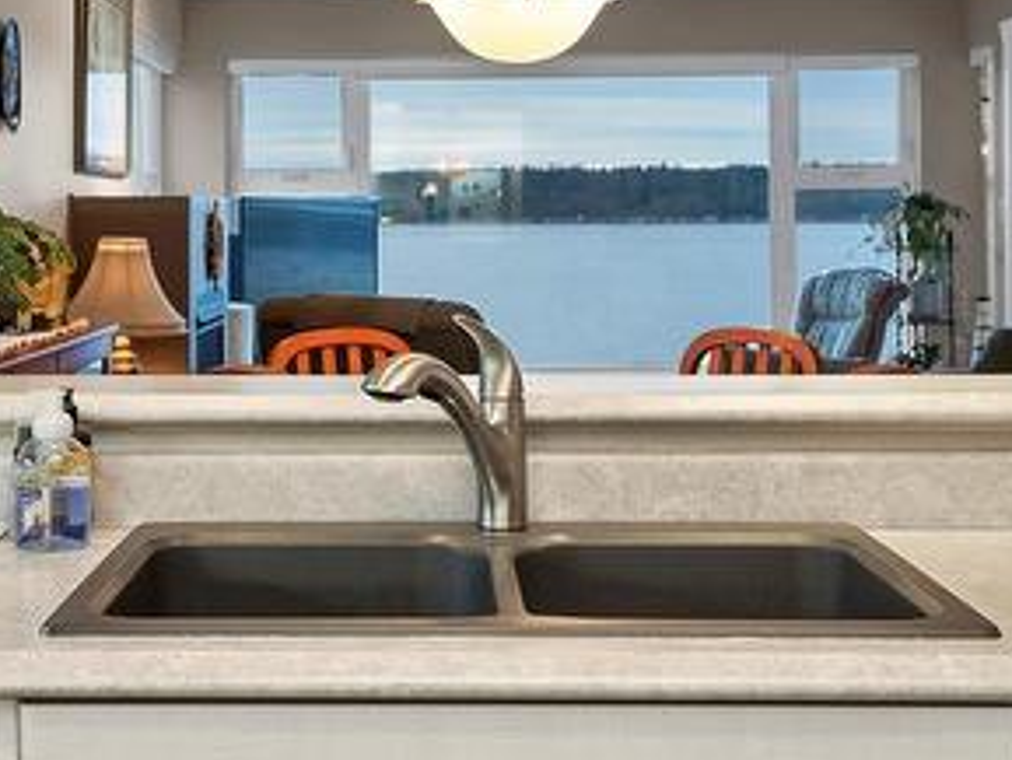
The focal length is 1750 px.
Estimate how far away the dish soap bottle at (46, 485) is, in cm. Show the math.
Edge pixels: (50, 404), (50, 549)
Real size: about 15.2 cm
Apparent size = 549 - 404 = 145 px
Depth = focal length * real size / apparent size = 1750 * 15.2 / 145 = 183.4 cm
